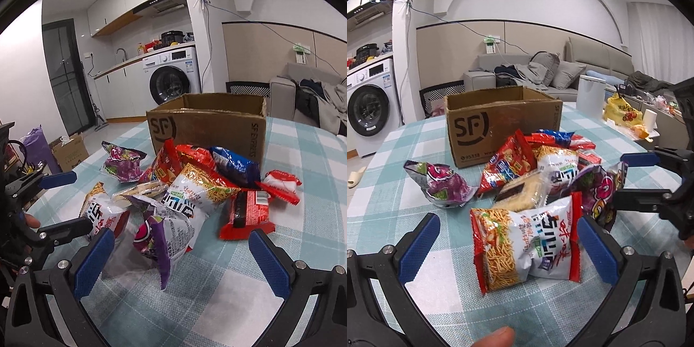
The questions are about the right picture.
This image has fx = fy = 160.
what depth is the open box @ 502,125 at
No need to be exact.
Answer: Approximately 11 in.
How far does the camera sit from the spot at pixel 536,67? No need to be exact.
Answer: The spot at pixel 536,67 sits about 60 in away.
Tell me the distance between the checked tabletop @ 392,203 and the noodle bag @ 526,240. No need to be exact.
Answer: The distance is about 9 in.
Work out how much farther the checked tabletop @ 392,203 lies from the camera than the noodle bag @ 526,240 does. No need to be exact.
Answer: It's 3 in deeper.
